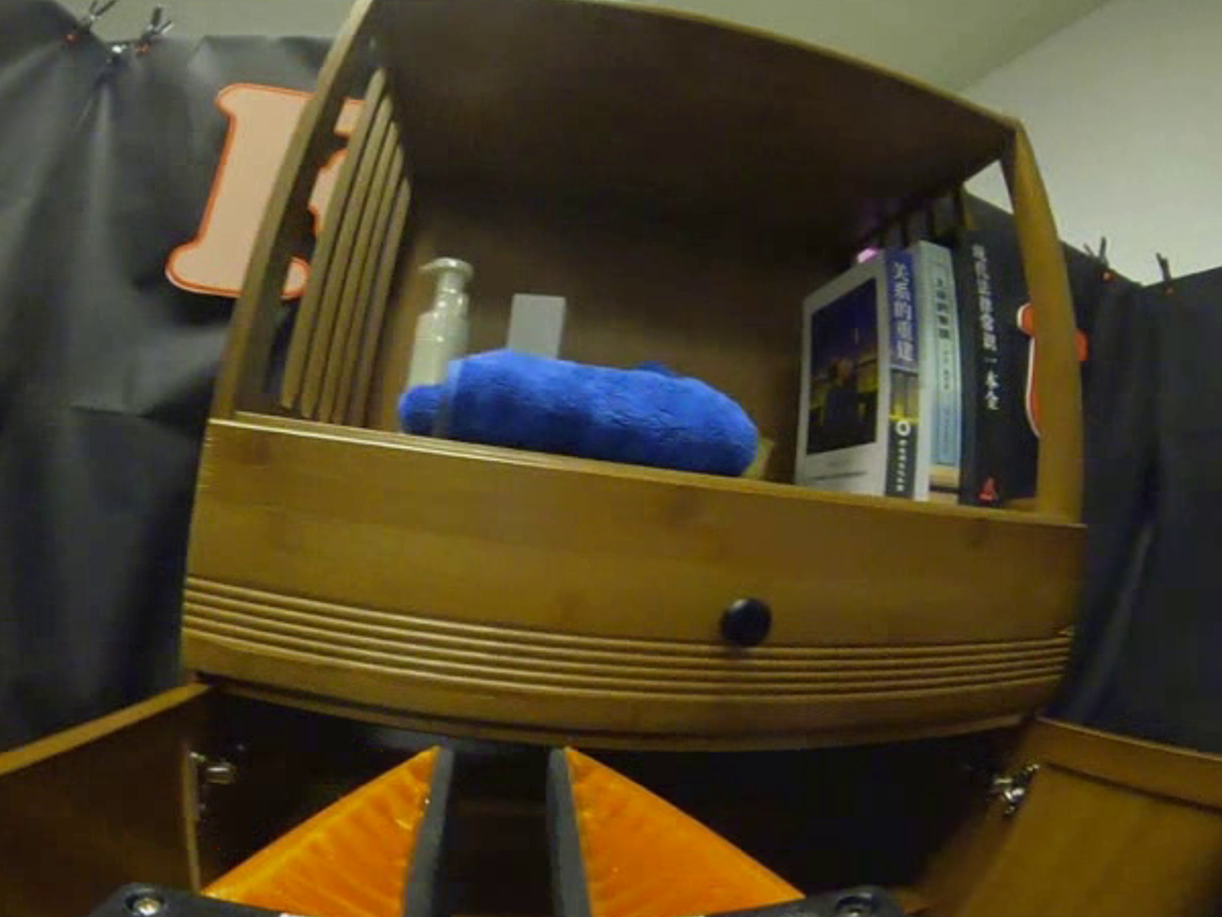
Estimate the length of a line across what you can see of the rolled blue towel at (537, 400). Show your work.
True span: about 17.8 cm
Edge pixels: (416, 385), (755, 429)
Apparent span = sqrt((755 - 416)^2 + (429 - 385)^2) = 342 px
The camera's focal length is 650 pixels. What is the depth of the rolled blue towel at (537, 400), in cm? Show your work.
Distance = focal length * true span / apparent span = 650 * 17.8 / 342 = 33.8 cm
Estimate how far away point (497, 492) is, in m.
0.291
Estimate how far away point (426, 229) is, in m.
0.705
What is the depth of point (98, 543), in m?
0.586
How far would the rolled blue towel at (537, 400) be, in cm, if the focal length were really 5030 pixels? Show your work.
Distance = focal length * true span / apparent span = 5030 * 17.8 / 342 = 261.8 cm
